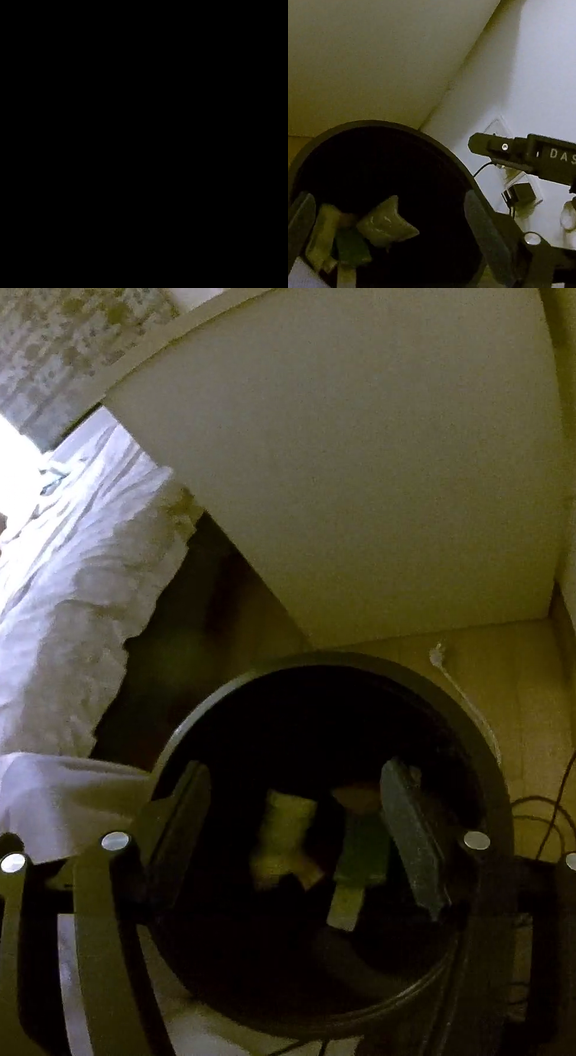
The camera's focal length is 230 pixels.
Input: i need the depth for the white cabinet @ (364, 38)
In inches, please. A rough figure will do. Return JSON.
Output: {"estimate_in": 21}
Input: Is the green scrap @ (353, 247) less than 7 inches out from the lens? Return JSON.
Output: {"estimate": false}
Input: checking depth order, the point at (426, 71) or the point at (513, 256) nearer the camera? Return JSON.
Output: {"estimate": "point at (513, 256)"}
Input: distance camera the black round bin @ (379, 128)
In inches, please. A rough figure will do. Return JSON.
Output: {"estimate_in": 13}
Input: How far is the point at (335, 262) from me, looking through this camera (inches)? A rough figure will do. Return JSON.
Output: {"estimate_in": 14}
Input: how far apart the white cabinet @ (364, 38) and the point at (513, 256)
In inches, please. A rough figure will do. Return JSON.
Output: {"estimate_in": 23}
